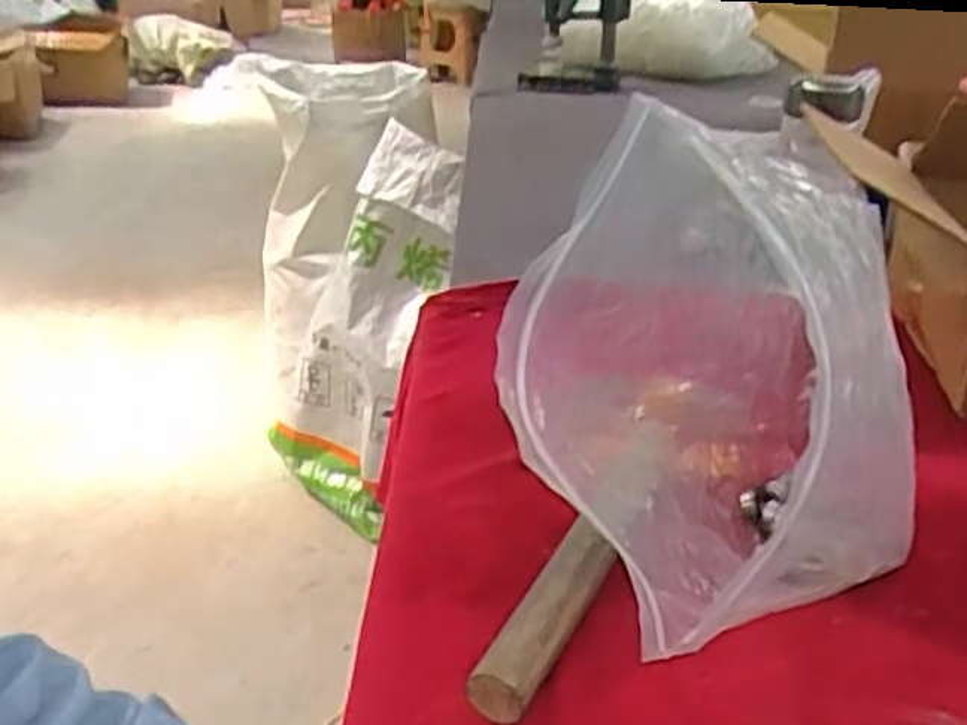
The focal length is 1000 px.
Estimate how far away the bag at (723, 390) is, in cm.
47.0
